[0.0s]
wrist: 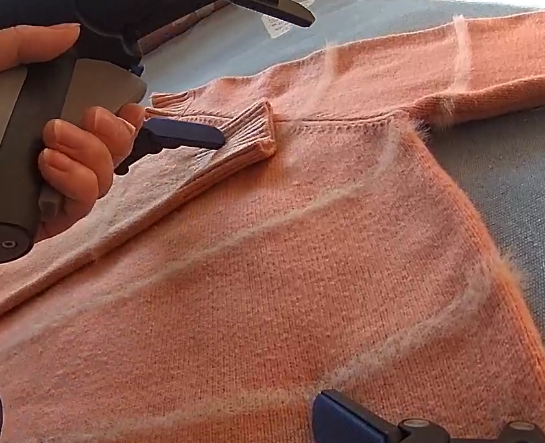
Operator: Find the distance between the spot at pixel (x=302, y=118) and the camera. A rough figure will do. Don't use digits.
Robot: two hundred ninety-five millimetres
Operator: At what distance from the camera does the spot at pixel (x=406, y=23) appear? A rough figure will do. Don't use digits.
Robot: three hundred sixty-four millimetres
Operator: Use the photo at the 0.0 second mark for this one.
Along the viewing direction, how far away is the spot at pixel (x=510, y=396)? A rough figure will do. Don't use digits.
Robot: one hundred fifteen millimetres
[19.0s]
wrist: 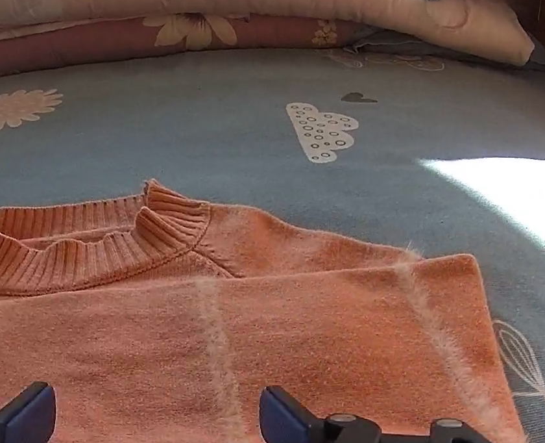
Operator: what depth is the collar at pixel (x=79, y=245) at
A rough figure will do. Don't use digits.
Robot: two hundred ninety-nine millimetres
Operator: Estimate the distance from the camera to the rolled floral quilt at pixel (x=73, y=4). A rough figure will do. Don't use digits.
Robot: six hundred thirty-five millimetres
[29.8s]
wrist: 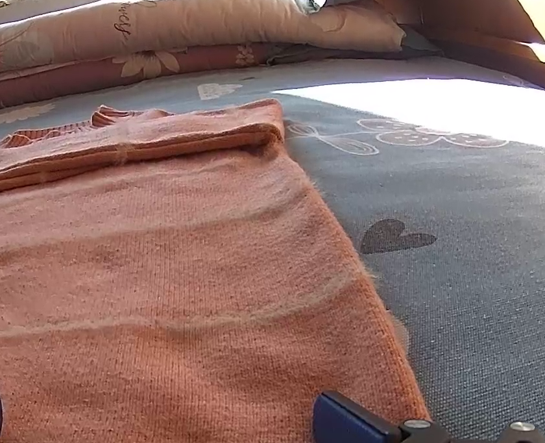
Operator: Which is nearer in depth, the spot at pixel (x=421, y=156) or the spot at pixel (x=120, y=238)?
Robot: the spot at pixel (x=120, y=238)
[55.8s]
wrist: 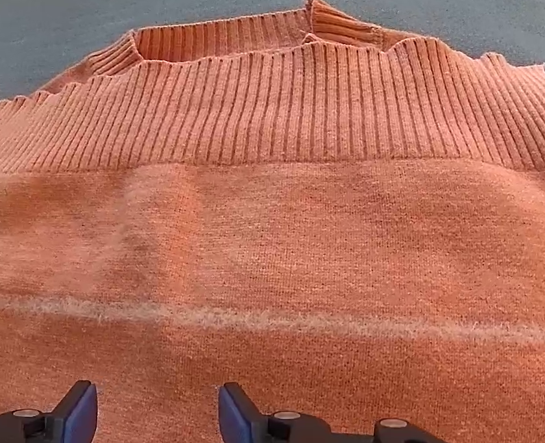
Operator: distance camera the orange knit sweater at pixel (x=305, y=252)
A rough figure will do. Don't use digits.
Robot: two hundred nine millimetres
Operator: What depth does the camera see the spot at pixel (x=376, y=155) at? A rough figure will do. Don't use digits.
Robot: two hundred twenty-six millimetres
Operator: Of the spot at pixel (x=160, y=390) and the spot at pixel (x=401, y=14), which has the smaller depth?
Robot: the spot at pixel (x=160, y=390)
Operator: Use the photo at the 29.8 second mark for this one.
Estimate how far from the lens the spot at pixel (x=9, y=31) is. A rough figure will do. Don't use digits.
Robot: nine hundred ten millimetres
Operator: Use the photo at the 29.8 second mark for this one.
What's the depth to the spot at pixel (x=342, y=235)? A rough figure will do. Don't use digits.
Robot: two hundred thirty-five millimetres
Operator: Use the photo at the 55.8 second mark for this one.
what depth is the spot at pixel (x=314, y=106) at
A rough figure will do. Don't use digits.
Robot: two hundred fifty-two millimetres
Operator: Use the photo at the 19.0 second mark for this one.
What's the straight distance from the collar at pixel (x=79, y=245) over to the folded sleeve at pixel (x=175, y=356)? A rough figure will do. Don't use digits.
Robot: one hundred twenty-three millimetres
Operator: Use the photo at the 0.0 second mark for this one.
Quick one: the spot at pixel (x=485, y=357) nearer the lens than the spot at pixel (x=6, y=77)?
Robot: yep
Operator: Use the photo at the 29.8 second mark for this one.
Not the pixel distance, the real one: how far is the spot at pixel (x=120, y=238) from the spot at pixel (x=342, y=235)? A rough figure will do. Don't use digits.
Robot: one hundred twenty-four millimetres
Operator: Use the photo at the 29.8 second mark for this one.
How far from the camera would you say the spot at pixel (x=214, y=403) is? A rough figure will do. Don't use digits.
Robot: one hundred fifty-five millimetres
